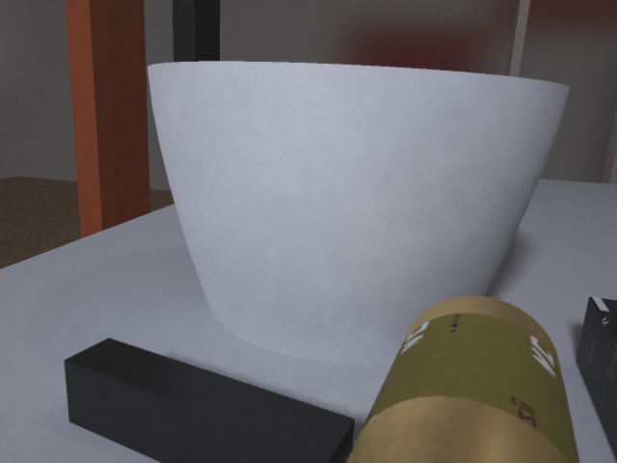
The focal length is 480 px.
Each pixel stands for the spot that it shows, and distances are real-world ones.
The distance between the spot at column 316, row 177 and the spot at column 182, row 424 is 8 centimetres.
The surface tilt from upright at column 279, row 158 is 9 deg.
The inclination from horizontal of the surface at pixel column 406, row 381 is 39 deg.
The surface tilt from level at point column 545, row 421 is 36 deg.
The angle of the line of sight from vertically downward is 75 deg.
